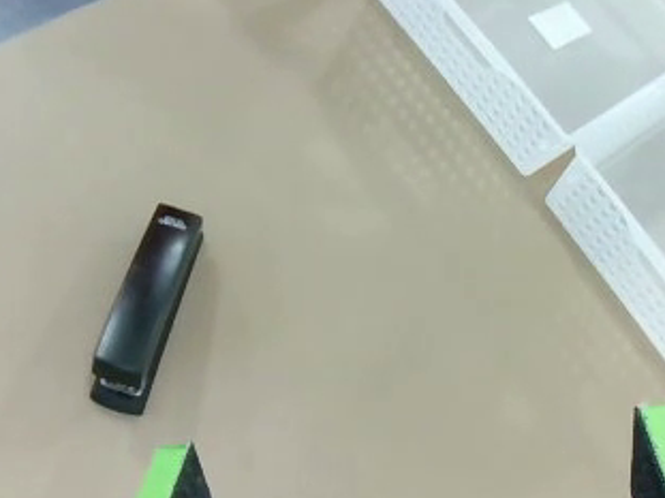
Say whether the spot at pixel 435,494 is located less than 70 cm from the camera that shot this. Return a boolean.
True
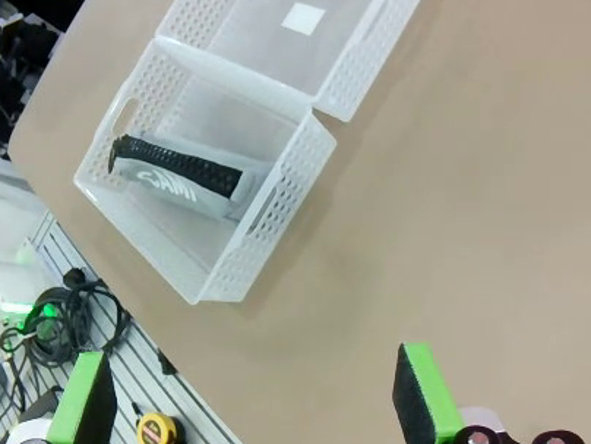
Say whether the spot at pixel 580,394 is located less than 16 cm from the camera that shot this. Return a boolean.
False
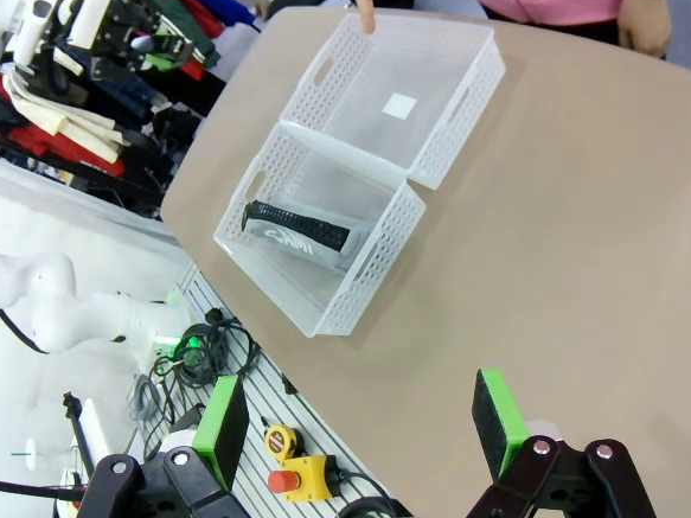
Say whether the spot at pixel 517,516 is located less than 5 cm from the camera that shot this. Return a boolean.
False
